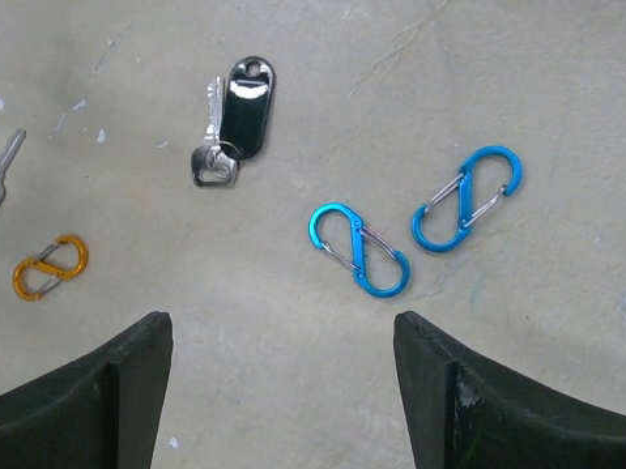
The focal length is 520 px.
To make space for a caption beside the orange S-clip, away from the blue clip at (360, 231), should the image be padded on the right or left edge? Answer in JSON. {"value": "left"}
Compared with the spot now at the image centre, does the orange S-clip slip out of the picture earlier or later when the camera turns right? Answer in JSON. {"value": "earlier"}
